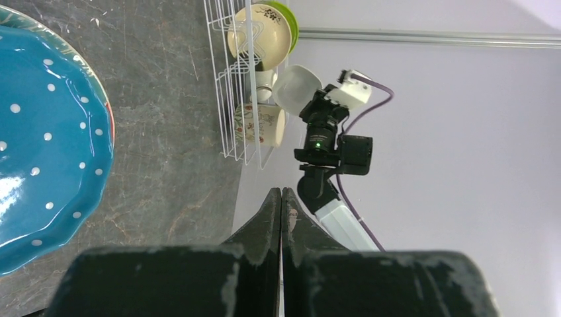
Q1. From the camera, how far is the spot at pixel (15, 180)? (Unit: millimetres)
A1. Its depth is about 246 millimeters.

Q2. does the spot at pixel (464, 183) sit closer to the lens than the spot at pixel (111, 80) does
A2. no

Q3. depth of the spot at pixel (395, 39)
(Unit: millimetres)
A3. The depth is 893 millimeters.

